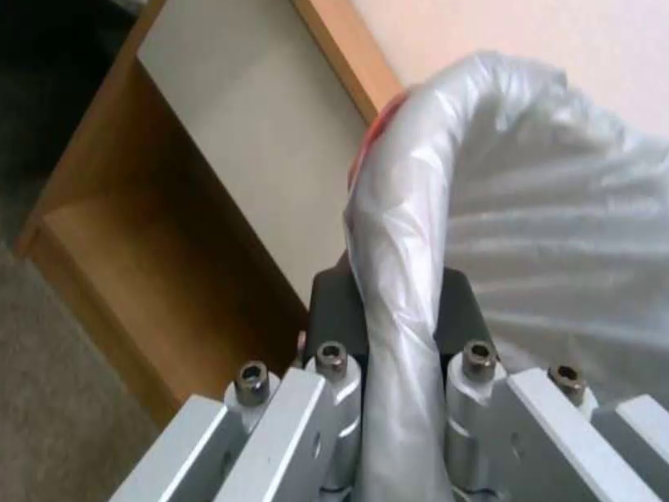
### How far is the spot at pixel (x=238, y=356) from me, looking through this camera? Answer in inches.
The depth is 24.6 inches.

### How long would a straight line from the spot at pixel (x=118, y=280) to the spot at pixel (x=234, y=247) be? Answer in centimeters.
Roughly 24.5 centimeters.

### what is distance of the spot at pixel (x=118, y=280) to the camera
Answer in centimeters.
Maybe 52.5 centimeters.

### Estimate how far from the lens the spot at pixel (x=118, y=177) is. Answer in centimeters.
About 56.9 centimeters from the camera.

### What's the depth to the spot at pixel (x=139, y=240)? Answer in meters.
0.581 meters, roughly.

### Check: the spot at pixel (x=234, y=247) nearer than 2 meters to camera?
Yes

